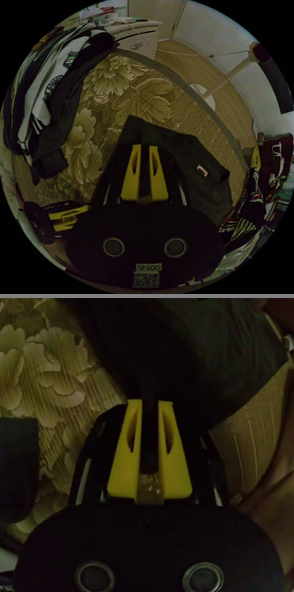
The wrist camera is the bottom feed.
Question: Let me know how far beyond the floral mat located at (31, 349) the brown t-shirt located at (171, 334) sits along the viewing direction.
Answer: 5.7cm

Question: Could you work out the distance between the brown t-shirt located at (171, 334) and the floral mat located at (31, 349)?
Answer: 22.6cm

Question: Am I right that the surface at (227, 408) is closer to the camera than the surface at (180, 337), or not? Answer yes or no.
Answer: No

